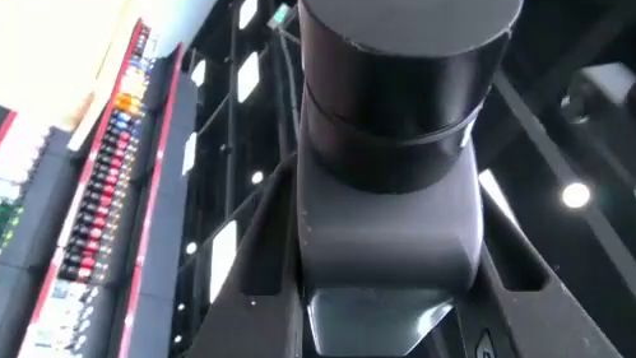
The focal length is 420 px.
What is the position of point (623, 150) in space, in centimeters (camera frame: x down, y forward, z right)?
(-1.6, 22.3, 16.9)

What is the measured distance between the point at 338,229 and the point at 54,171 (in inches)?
122.19

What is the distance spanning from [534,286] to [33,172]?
3.07 m

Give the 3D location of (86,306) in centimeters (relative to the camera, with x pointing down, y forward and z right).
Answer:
(72.5, 239.1, -131.2)

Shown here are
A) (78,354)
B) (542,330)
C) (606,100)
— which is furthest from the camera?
(78,354)

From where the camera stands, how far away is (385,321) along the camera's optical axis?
4.15 inches

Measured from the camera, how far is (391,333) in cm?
11.4

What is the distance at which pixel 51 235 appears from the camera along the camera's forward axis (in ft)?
8.12

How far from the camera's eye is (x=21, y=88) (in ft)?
2.45

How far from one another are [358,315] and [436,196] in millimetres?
38

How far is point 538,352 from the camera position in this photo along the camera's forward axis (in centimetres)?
6.7

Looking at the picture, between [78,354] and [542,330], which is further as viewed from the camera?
[78,354]

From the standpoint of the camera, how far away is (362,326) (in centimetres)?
10.9

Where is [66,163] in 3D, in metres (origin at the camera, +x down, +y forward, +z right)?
(-0.099, 2.793, -1.641)

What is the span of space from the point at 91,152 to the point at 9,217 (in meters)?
0.71

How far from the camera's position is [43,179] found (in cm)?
262.1

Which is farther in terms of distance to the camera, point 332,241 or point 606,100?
point 606,100

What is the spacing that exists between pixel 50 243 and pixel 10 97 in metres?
2.02

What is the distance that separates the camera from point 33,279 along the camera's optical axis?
2.29 metres

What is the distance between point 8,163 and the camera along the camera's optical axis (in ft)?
8.21

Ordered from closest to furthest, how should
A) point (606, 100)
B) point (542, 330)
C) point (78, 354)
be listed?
1. point (542, 330)
2. point (606, 100)
3. point (78, 354)
